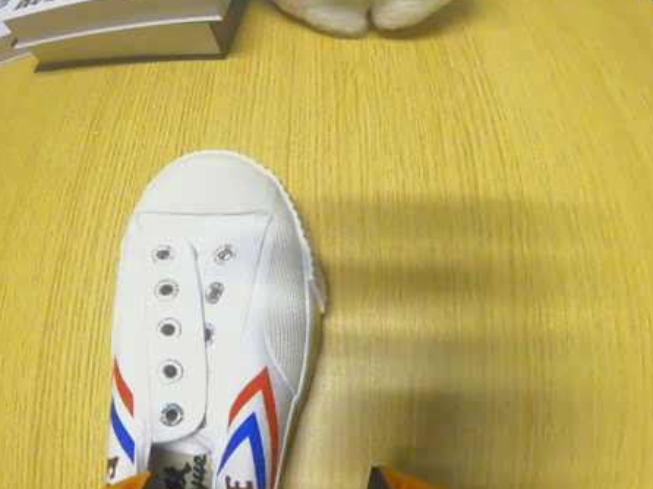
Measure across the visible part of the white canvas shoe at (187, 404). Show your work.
True size ≈ 7.1 cm
Edges: (111, 397), (295, 415)
Size in the image = √((295 - 111)² + (415 - 397)²) = 185 px
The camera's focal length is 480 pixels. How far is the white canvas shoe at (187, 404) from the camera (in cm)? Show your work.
Distance = focal length · true size / size in the image = 480 · 7.1 / 185 = 18.4 cm
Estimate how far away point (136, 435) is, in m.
0.166
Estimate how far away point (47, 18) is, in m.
0.252
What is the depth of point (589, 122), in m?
0.244
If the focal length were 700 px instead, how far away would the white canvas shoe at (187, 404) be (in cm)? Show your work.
Distance = focal length · true size / size in the image = 700 · 7.1 / 185 = 26.9 cm
